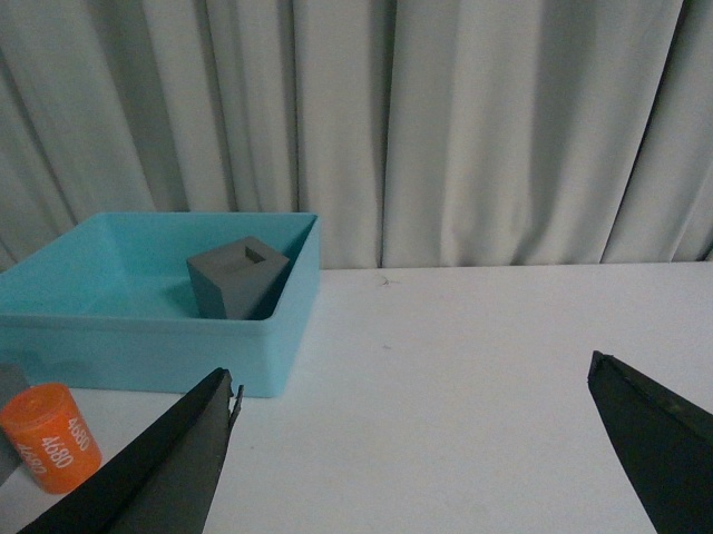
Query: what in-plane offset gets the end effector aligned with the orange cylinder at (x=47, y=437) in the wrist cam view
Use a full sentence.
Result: In the plane perpendicular to the gripper's axis, the tool must move to align with the orange cylinder at (x=47, y=437) by 9.5 in to the left and 8.1 in down.
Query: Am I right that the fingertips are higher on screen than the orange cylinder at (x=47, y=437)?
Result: Yes.
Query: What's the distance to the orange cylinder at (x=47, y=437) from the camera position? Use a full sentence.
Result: The range from the camera to the orange cylinder at (x=47, y=437) is 13.1 in.
